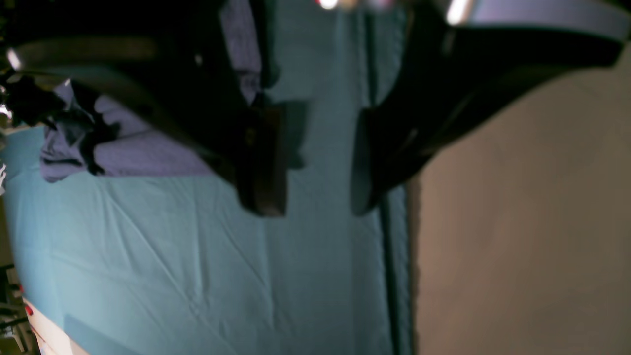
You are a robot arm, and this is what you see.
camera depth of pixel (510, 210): 20 centimetres.
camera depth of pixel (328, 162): 27 centimetres.
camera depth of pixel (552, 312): 19 centimetres.
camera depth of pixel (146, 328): 48 centimetres.
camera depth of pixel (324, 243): 28 centimetres.
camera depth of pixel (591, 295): 18 centimetres.
